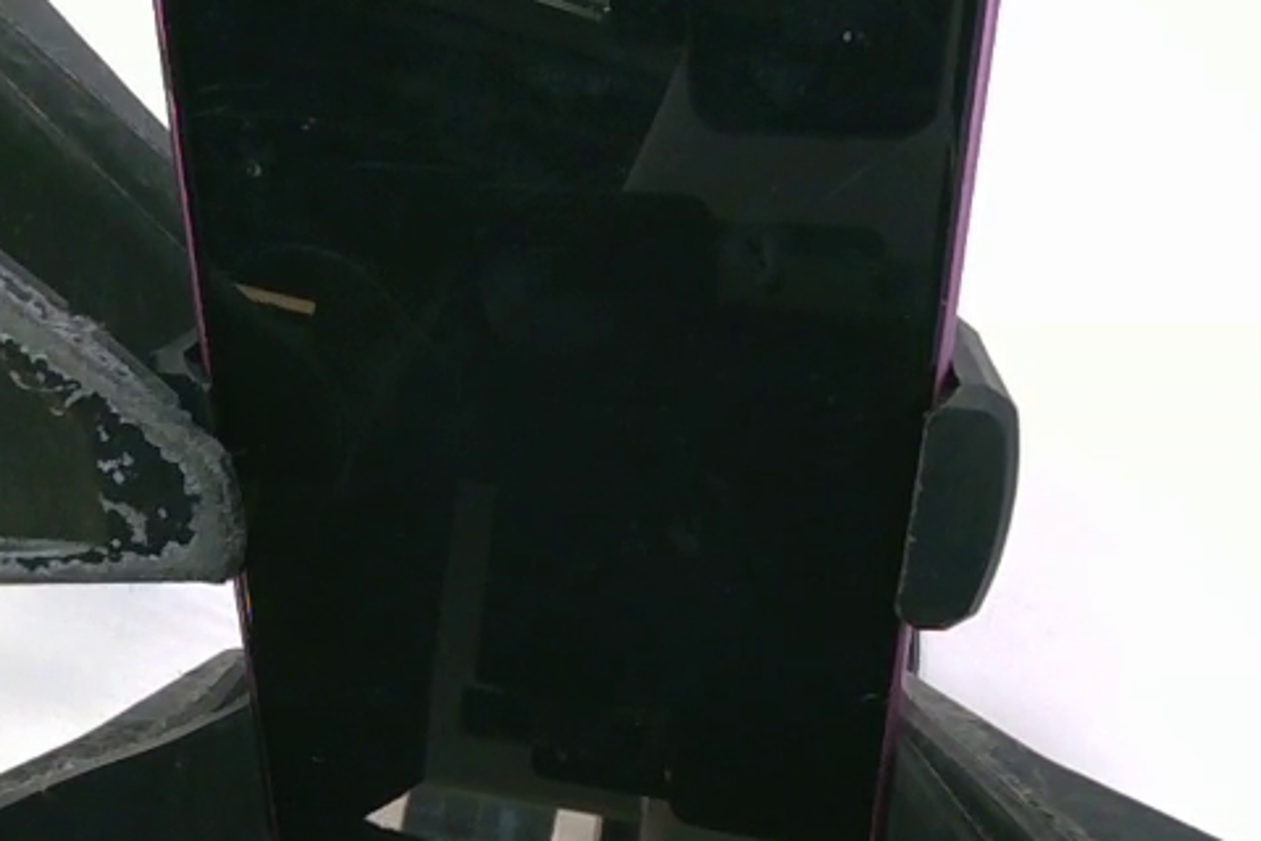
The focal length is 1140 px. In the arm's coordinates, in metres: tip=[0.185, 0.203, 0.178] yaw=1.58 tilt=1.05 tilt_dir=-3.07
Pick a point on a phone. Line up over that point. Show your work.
Phone: pixel (574, 148)
Going straight down, the gripper lands at: (566, 688)
Error right in the picture ≈ 0.007 m
Error up in the picture ≈ 0.041 m
Picture right, in the arm's axes = (cos(yaw), sin(yaw)) = (cos(1.58), sin(1.58)) = (-0.009, 1.000)
Picture up, in the arm's axes = (-sin(yaw), cos(yaw)) = (-1.000, -0.009)
Move = error right × picture right + error up × picture up = 0.007 × (-0.009, 1.000) + 0.041 × (-1.000, -0.009) = (-0.041, 0.007) m
New position = tip + move = (0.185, 0.203) + (-0.041, 0.007) = (0.144, 0.210) m
Length of the move = √((-0.041)² + 0.007²) = 0.042 m
Lined up to begin with (within 0.02 m)? 0.042 ≥ 0.02, so no
